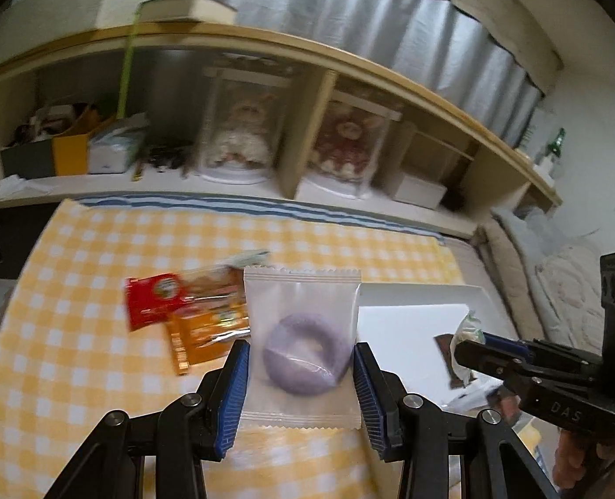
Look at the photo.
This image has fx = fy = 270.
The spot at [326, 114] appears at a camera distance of 55 cm.
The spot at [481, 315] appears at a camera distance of 44 cm.
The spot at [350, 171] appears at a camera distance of 58 cm.
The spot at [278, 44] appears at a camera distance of 32 cm.
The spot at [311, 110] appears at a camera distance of 42 cm.
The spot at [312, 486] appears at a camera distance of 20 cm.
